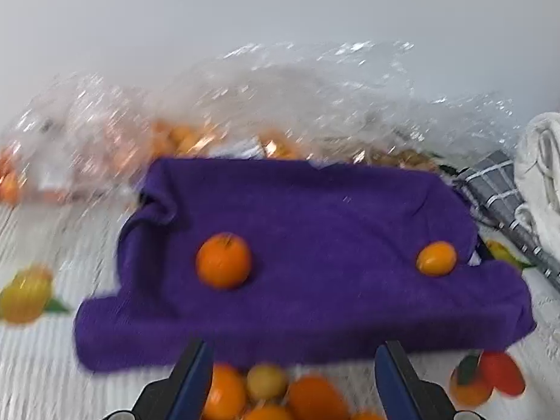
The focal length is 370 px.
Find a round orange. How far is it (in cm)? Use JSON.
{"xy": [224, 260], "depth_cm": 27.6}
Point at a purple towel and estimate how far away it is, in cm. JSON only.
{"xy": [300, 246], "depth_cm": 34.4}
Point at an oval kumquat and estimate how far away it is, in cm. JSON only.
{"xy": [435, 257], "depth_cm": 32.7}
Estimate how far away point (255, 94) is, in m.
0.398
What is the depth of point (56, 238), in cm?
30.5
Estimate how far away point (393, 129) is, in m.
0.418
